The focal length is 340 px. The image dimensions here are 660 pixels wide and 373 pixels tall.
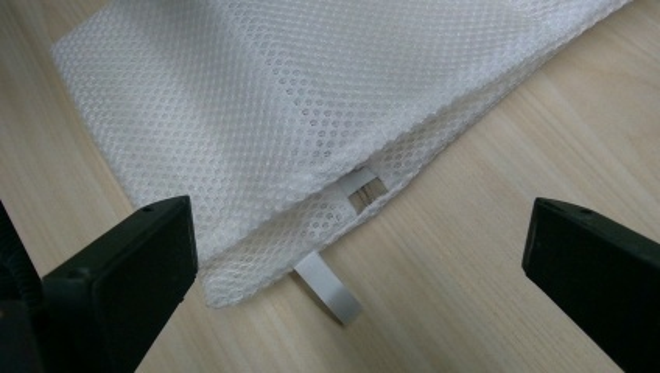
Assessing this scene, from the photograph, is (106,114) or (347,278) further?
(106,114)

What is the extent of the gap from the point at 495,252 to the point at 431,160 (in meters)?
0.04

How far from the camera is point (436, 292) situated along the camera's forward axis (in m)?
0.14

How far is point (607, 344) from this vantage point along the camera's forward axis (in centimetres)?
6.6

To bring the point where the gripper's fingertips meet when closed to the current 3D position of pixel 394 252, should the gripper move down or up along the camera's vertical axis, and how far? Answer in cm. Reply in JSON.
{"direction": "down", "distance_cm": 2.1}

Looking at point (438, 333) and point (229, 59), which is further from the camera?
point (229, 59)

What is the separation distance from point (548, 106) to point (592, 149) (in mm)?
25

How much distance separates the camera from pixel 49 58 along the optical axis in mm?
178

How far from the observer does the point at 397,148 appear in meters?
0.14

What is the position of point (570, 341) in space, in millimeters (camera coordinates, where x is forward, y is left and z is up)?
(127, -91, -59)

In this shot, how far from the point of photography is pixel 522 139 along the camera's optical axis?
0.14 metres

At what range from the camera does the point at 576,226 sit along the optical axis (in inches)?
2.82

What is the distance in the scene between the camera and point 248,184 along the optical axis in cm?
14.3

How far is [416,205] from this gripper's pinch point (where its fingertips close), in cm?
4.1

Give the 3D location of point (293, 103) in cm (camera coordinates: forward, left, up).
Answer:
(14.3, 1.5, 3.5)

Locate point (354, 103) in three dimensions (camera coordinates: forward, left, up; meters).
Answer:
(0.143, -0.010, 0.035)

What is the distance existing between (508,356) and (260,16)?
0.18m

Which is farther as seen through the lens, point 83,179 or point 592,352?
point 83,179

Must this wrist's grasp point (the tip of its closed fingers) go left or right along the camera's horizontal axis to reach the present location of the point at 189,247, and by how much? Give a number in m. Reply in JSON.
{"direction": "left", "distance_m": 0.043}

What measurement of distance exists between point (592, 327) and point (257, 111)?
0.425ft

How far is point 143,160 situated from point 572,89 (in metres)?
0.19

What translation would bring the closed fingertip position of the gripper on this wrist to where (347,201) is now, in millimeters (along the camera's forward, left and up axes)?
(28, 1, 0)

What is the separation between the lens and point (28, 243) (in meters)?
0.16

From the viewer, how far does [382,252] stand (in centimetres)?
14.0

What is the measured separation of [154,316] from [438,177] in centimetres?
11.6
